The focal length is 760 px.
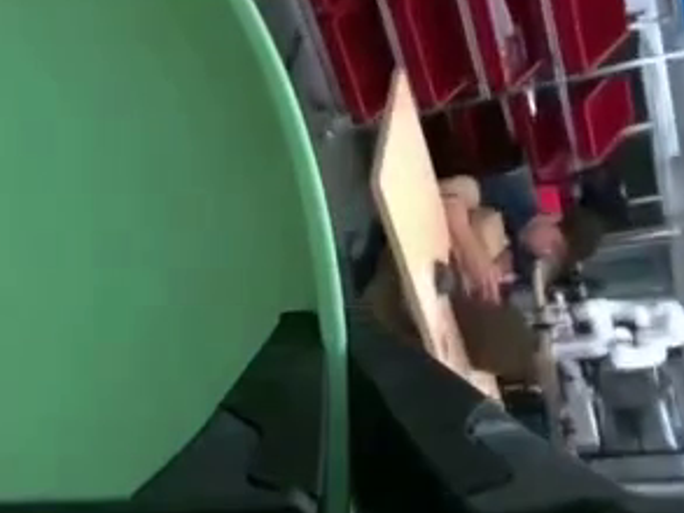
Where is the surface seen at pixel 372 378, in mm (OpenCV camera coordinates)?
(3, 13, 81)

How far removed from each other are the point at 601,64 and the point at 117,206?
11.813ft

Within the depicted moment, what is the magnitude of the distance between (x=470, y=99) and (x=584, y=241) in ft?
3.105

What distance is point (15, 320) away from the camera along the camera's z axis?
0.145 meters

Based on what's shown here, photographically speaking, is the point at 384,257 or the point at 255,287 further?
the point at 384,257

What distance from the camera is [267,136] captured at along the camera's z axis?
0.117 metres

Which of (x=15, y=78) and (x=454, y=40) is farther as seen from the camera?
(x=454, y=40)

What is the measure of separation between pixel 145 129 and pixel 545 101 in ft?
12.122

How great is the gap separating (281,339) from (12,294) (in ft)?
0.259

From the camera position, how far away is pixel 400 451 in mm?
70

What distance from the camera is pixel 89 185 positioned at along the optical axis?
0.136 m

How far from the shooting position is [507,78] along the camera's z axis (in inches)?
136.19

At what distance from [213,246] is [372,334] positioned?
0.137ft

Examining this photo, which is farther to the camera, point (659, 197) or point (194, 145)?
point (659, 197)

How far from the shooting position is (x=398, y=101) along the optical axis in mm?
2393

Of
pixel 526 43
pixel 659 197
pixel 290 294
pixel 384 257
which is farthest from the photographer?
pixel 659 197

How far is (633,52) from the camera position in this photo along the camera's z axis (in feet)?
11.391

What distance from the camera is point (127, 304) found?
136 mm

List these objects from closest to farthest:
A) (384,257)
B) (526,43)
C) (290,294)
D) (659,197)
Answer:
1. (290,294)
2. (384,257)
3. (526,43)
4. (659,197)

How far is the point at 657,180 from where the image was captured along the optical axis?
4239 mm

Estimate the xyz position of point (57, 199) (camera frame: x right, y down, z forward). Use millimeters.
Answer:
(-55, -11, 139)

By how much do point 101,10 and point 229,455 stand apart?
3.60 inches

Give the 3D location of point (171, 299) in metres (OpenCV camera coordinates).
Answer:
(-0.031, 0.008, 0.132)
